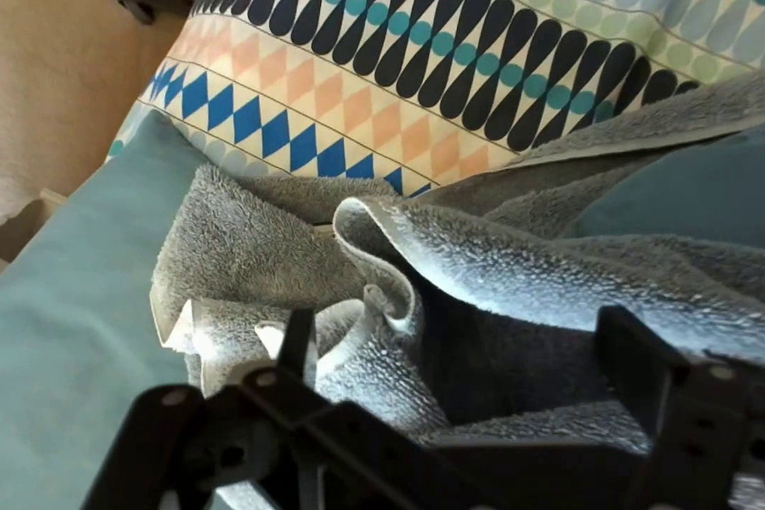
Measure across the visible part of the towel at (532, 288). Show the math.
Real size ≈ 28.0 cm
Edge pixels: (177, 351), (761, 249)
Size in pixels = sqrt((761 - 177)^2 + (351 - 249)^2) = 593 px
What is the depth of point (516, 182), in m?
0.36
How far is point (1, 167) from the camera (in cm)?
116.9
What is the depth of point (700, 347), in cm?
18.1
